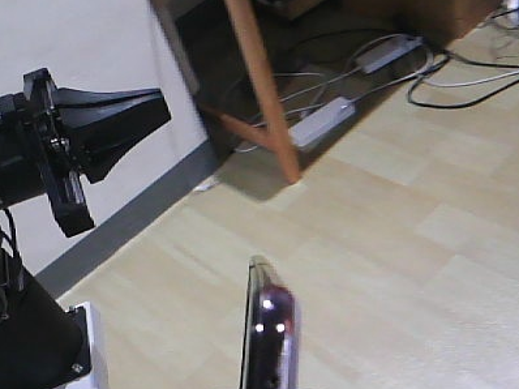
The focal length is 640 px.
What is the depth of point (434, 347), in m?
1.341
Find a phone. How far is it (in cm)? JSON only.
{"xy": [271, 323], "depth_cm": 10.3}
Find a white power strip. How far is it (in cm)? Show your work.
Location: (393, 48)
Endpoints: (359, 67), (415, 36)
Span in pixels = √((415 - 359)² + (67 - 36)²) = 64 px
Actual span ≈ 19.7 cm
Depth = focal length · actual span / span in pixels = 640 · 19.7 / 64 = 197.0 cm
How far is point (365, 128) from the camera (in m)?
1.876
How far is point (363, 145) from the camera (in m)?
1.832
